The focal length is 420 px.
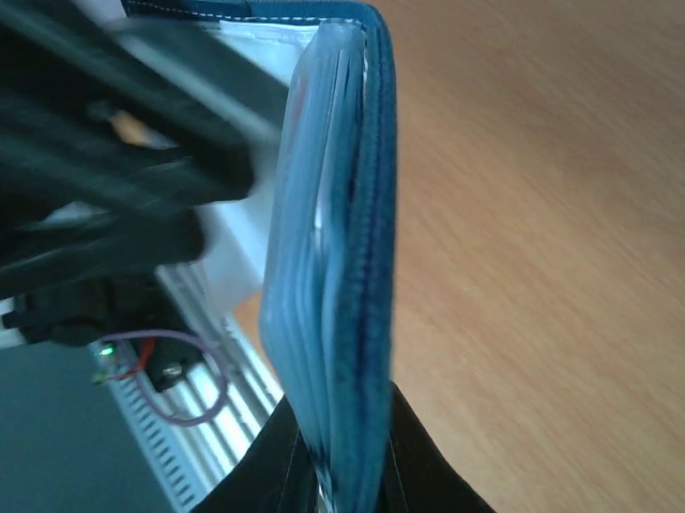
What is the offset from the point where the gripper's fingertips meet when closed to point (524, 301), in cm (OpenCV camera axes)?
(15.6, 0.7, 25.9)

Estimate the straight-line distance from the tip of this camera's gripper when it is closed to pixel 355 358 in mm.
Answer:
32

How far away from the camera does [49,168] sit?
2.66 inches

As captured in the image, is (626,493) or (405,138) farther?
(405,138)

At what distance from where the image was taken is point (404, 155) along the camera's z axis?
1.338 feet

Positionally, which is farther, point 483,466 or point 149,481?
point 149,481

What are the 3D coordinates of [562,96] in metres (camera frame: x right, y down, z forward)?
(0.197, -0.138, 0.368)

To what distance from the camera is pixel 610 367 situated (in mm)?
327

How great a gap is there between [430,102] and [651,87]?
181 millimetres

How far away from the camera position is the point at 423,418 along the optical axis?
0.367m

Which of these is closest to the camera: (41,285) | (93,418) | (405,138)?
(41,285)

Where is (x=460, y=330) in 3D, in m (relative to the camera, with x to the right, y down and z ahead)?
(0.106, 0.068, 0.368)

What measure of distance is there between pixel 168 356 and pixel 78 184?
0.423 metres

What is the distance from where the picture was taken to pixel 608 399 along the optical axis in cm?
32.5

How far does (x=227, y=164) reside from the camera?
3.42 inches

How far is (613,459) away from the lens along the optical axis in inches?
12.53

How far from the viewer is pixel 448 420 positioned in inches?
14.18

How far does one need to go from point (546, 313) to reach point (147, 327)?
397mm

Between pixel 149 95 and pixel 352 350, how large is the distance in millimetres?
61

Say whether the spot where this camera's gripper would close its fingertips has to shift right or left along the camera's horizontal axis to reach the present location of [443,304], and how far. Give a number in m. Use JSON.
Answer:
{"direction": "right", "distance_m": 0.092}

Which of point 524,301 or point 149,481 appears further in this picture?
point 149,481

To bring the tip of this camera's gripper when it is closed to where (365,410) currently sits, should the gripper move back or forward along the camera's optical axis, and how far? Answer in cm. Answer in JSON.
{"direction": "back", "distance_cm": 2.8}

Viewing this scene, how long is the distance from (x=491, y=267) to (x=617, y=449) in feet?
0.545

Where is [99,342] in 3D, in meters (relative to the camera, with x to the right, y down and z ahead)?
(-0.278, 0.103, 0.483)

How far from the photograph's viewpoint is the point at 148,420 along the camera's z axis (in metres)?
0.456

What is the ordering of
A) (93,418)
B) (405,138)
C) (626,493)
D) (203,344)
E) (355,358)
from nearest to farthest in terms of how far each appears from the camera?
(355,358) → (626,493) → (405,138) → (203,344) → (93,418)

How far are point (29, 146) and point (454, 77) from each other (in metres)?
0.402
